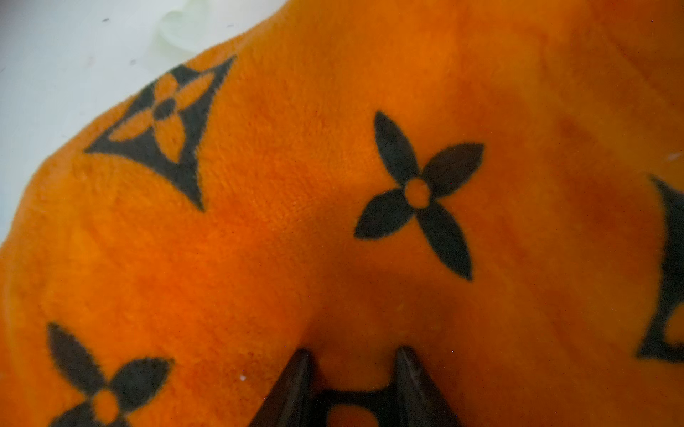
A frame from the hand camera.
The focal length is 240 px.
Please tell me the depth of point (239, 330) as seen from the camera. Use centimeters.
approximately 9.5 cm
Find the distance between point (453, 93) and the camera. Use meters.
approximately 0.104 m
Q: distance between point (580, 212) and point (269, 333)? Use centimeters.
approximately 13.0 cm
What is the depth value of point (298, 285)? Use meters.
approximately 0.097 m
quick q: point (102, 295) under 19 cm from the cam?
yes
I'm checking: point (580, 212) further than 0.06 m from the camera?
yes
